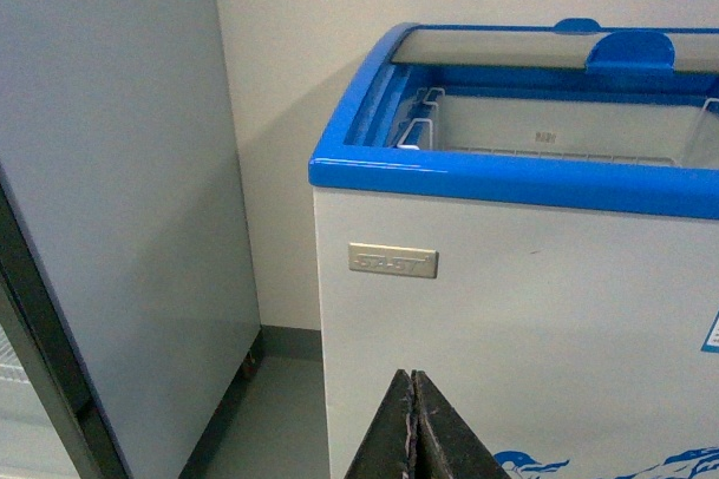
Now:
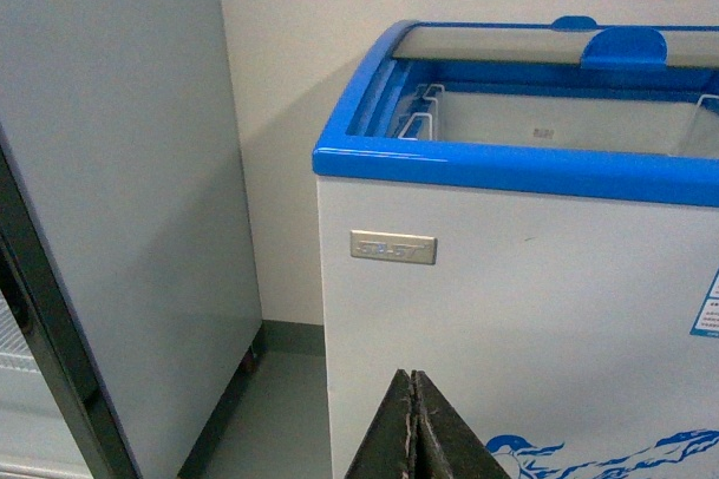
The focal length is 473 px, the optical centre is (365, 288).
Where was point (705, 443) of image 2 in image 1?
[716, 460]
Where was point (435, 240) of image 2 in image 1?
[436, 253]
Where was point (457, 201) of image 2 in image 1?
[459, 213]
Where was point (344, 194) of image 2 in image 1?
[341, 205]
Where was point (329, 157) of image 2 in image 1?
[326, 168]
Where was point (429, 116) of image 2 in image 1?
[429, 121]
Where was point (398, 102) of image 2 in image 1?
[398, 106]
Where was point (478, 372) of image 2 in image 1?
[480, 387]
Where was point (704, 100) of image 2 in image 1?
[710, 104]
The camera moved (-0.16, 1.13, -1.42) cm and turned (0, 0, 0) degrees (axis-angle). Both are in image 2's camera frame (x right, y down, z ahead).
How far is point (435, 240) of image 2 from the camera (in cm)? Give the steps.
In image 1: (436, 253)
Lens distortion: small
Corrected for the turn = (436, 253) rotated by (0, 0, 0) degrees = (436, 253)
Parallax in y = 253 − 240 = 13 px
Pixels from centre = 253 − 288 = -35 px
Depth = (focal length × move down − pixels from centre × move ahead) ÷ parallax = (473 × 1.13 − (-35) × (-1.42)) ÷ 13 = (534.49 − 49.7) ÷ 13 = 484.79 ÷ 13 = 37.3 cm
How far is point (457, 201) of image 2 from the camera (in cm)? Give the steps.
In image 1: (459, 213)
Lens distortion: small
Corrected for the turn = (459, 213) rotated by (0, 0, 0) degrees = (459, 213)
Parallax in y = 213 − 201 = 12 px
Pixels from centre = 213 − 288 = -75 px
Depth = (focal length × move down − pixels from centre × move ahead) ÷ parallax = (473 × 1.13 − (-75) × (-1.42)) ÷ 12 = (534.49 − 106.5) ÷ 12 = 427.99 ÷ 12 = 35.7 cm
